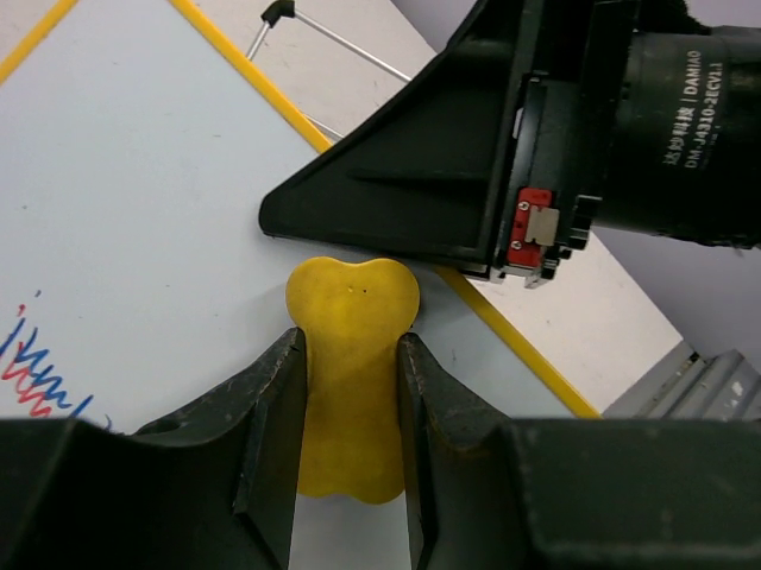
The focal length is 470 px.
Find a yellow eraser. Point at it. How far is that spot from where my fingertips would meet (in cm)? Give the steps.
Where the fingertips would meet: at (354, 342), depth ≈ 14.9 cm
Yellow eraser: at (352, 309), depth ≈ 13.3 cm
Forward = object depth − fingertip depth = 13.3 − 14.9 = -1.6 cm
Right of the fingertips ≈ 0.0 cm
Down from the fingertips ≈ -1.1 cm
Distance = √(forward² + right² + down²) = √((-1.6)² + 0.0² + (-1.1)²) = 1.9 cm
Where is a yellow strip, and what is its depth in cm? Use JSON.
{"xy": [36, 38], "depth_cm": 18.4}
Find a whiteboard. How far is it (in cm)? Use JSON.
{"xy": [144, 153], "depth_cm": 17.3}
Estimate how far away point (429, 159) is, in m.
0.140
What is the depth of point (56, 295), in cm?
18.1
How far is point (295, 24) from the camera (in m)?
0.520
